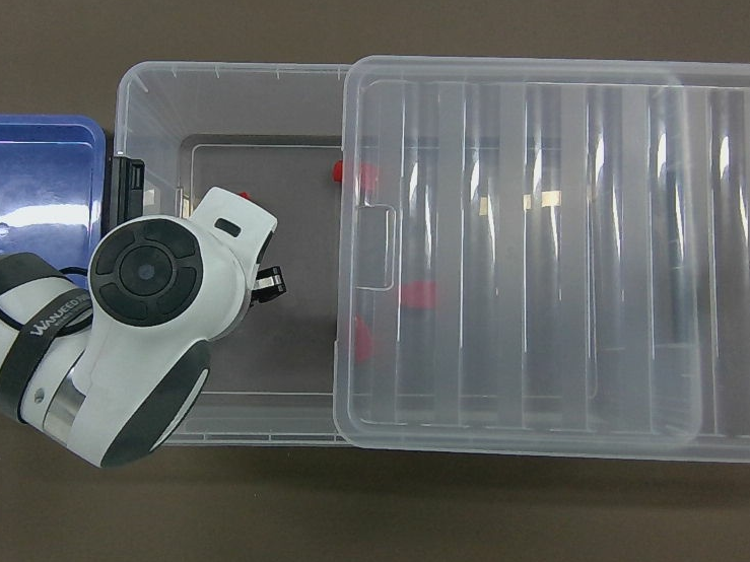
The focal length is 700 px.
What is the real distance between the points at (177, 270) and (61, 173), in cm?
50.5
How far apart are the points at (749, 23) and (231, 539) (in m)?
0.91
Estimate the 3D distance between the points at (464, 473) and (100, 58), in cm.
68.8
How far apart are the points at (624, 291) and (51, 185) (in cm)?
67.3
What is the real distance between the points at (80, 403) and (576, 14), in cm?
76.7
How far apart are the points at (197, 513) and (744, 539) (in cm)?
64.4
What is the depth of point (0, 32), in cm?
88.9
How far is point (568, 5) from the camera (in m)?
0.89
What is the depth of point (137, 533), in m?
0.82
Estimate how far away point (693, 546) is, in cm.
81.5
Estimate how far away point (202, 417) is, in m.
0.84
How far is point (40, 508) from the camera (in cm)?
81.8
